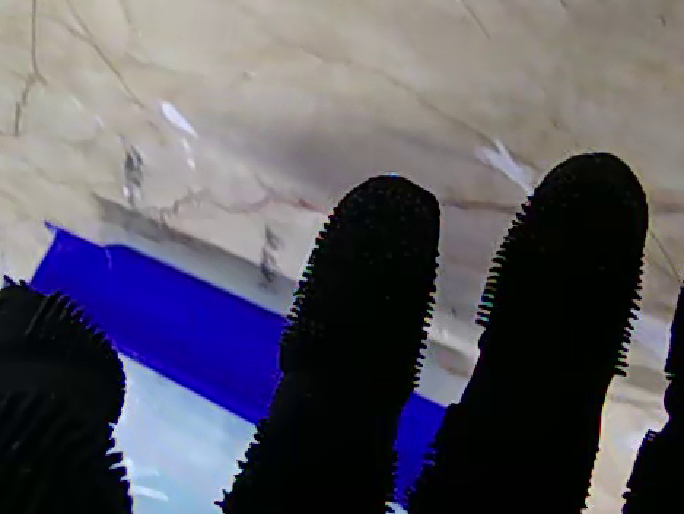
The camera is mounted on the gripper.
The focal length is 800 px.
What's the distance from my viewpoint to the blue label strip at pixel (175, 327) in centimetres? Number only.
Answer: 23.9
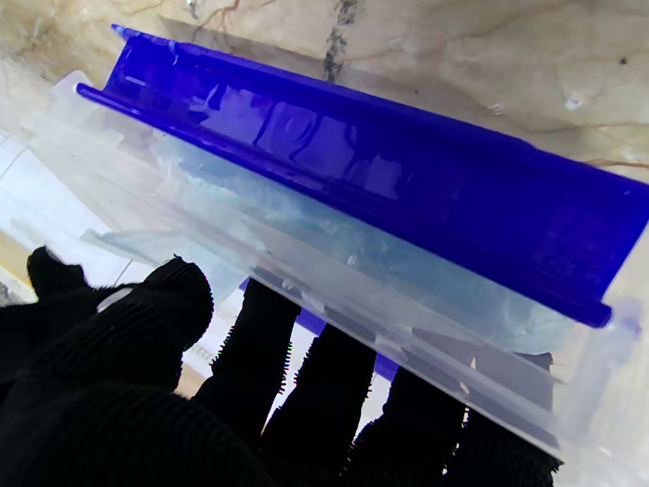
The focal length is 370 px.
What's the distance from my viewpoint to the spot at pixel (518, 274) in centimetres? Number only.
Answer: 7.1
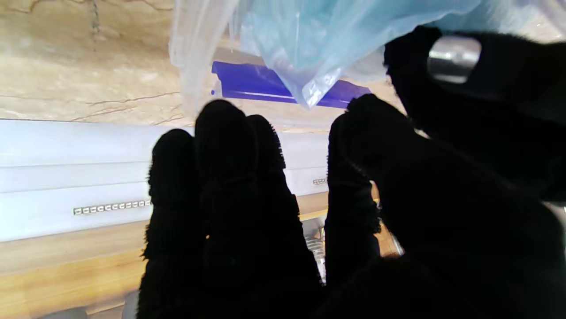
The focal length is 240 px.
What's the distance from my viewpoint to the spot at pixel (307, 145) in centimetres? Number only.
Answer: 47.1
